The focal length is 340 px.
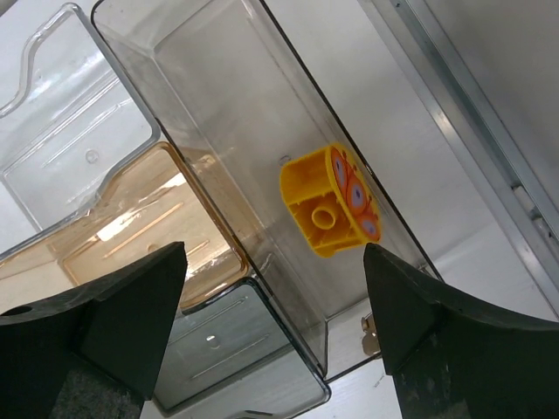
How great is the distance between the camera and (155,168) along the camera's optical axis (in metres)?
0.22

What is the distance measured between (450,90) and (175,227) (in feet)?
0.74

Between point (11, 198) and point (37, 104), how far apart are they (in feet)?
0.25

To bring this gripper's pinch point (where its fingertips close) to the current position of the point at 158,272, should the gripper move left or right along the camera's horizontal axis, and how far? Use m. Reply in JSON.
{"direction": "left", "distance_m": 0.039}

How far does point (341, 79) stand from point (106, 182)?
152 millimetres

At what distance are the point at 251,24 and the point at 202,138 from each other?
8.1 centimetres

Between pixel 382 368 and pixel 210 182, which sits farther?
pixel 382 368

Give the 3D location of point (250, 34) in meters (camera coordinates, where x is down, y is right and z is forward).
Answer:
(-0.112, -0.024, 0.221)

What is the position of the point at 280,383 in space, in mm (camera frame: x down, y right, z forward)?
(131, -5, 253)

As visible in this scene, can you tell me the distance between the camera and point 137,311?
0.337ft

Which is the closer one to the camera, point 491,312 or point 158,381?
point 491,312

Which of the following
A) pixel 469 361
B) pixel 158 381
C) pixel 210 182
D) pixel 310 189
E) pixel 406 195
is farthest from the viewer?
pixel 158 381

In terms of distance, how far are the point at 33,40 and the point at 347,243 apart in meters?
0.26

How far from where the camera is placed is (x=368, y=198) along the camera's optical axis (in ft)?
0.61

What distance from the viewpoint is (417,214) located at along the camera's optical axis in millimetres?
223

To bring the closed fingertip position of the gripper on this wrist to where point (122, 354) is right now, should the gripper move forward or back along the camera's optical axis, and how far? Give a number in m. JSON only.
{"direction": "back", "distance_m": 0.055}

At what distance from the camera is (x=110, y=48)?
17.0 cm

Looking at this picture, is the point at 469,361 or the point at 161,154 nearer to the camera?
the point at 469,361

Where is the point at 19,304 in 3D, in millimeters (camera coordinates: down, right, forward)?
(64, -176, 223)

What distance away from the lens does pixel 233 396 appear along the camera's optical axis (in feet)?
0.81

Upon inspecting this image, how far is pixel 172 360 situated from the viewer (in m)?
0.26

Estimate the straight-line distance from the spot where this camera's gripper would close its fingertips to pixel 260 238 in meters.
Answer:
0.09

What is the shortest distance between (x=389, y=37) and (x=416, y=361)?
0.20 m

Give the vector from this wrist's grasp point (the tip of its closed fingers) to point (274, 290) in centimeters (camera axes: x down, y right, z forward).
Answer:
(2.6, -0.1, 3.5)

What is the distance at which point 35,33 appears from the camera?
24.0 centimetres

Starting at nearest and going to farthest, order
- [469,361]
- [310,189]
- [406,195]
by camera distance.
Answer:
[469,361]
[310,189]
[406,195]

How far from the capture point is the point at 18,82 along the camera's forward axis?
0.810ft
